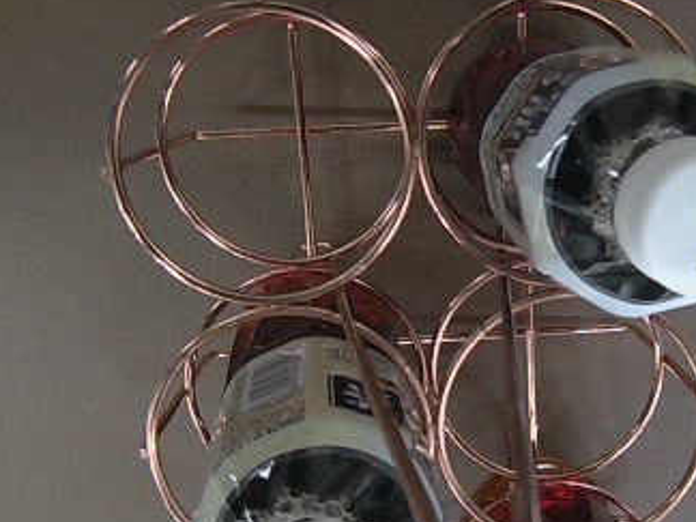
Query: Of the two, pixel [531, 61] and pixel [185, 185], which one is farther back?
Result: Farther: pixel [185, 185]
Query: How far away does pixel [366, 282] sit from the point where this was shot?
Result: 42.2 centimeters from the camera.
Query: What is the distance between the camera and pixel [482, 76]?
Result: The camera is 35.8 centimeters from pixel [482, 76].
Query: For this photo, is pixel [286, 355] or pixel [177, 39] closer to the camera?
Result: It's pixel [286, 355].
